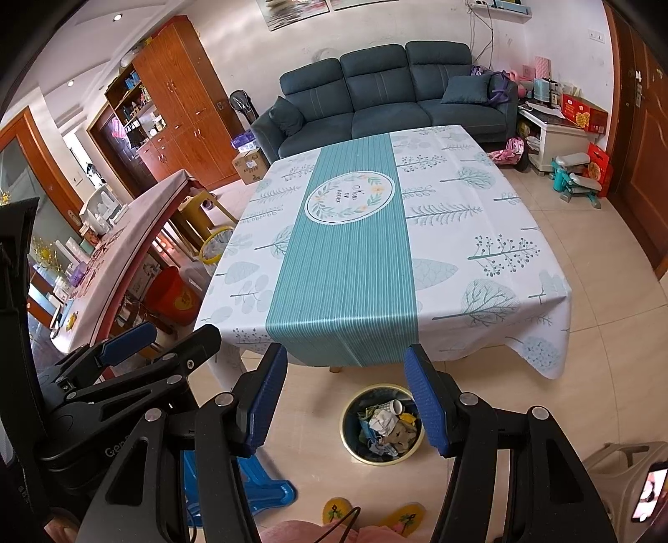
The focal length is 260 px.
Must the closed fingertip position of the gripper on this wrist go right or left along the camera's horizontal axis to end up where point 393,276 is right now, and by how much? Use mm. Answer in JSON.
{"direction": "right", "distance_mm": 84}

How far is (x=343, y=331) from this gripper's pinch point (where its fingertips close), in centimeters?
29.7

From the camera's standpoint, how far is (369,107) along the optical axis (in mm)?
2115

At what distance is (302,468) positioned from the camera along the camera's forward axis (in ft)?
3.011

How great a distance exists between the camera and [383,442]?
2.598ft

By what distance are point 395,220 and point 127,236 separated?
4.285ft

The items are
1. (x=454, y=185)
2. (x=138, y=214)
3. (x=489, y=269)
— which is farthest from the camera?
(x=138, y=214)

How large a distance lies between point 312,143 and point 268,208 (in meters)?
1.570

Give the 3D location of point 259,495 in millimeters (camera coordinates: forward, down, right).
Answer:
(722, 850, -344)

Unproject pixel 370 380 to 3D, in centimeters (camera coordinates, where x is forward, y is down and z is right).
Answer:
(111.0, 44.1, 11.8)

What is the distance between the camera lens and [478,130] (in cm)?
164.4

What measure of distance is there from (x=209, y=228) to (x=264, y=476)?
1.952 metres

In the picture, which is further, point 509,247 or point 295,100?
point 295,100

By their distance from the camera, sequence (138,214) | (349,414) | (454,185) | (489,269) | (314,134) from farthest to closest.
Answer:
(314,134) → (138,214) → (349,414) → (454,185) → (489,269)

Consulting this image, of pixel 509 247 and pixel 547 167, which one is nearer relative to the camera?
pixel 509 247

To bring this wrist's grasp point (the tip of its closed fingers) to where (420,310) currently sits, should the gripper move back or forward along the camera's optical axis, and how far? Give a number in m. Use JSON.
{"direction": "forward", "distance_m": 0.256}

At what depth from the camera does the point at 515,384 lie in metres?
0.870

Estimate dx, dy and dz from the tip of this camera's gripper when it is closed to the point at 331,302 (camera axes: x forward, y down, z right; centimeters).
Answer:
(31.4, -0.4, -2.4)

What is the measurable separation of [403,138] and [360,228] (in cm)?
48.7

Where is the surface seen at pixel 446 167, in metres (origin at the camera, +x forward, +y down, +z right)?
(0.600, -0.313, 0.274)

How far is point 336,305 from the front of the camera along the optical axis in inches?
17.17

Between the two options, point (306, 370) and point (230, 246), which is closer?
point (230, 246)

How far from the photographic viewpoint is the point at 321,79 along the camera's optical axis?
1950 mm

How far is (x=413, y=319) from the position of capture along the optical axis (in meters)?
0.386

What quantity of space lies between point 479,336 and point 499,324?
0.047 m

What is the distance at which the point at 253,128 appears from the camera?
186.9cm

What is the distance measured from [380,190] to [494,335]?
42.8 centimetres
